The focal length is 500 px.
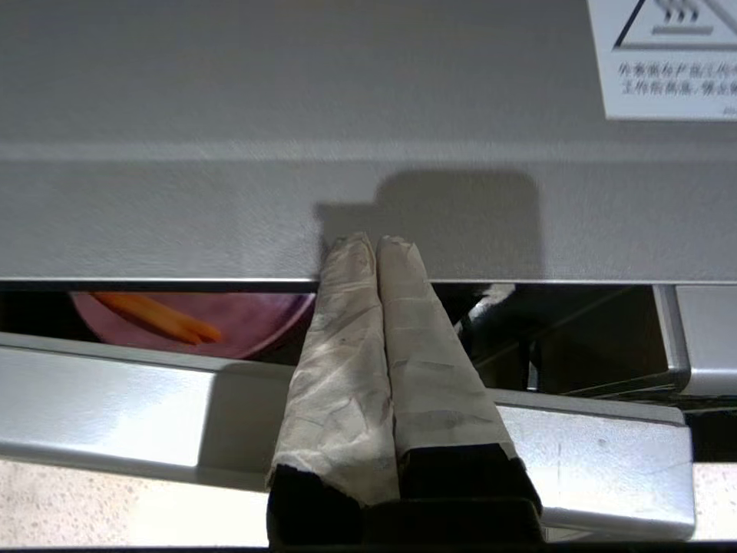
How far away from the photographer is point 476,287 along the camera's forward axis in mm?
156

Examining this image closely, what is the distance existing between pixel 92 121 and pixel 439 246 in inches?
4.86

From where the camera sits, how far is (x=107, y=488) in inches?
15.20

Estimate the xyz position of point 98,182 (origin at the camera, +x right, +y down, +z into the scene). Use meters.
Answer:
(-0.088, -0.031, 0.155)

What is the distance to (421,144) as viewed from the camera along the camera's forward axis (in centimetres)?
16.6

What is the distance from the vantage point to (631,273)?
0.15 metres

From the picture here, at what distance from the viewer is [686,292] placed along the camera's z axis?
0.510 ft

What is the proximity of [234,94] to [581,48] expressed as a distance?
122 mm

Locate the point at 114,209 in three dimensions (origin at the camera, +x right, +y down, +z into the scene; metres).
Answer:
(-0.081, -0.021, 0.152)

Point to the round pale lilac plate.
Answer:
(240, 316)

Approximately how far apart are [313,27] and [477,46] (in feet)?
0.19

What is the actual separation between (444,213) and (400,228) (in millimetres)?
15

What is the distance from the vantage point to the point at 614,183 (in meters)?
0.17

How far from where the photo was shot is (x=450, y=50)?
0.18 meters

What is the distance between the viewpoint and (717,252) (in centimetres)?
15.9
